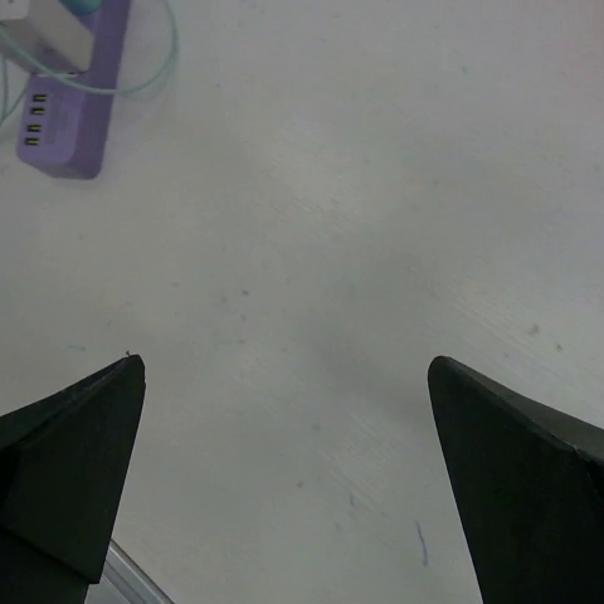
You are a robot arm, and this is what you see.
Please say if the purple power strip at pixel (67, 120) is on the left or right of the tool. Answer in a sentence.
To center on the purple power strip at pixel (67, 120), the arm must translate left.
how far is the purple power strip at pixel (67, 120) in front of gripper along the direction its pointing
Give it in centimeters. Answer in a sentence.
Measured along the approach axis, the fingertips are short of the purple power strip at pixel (67, 120) by 22.8 centimeters.
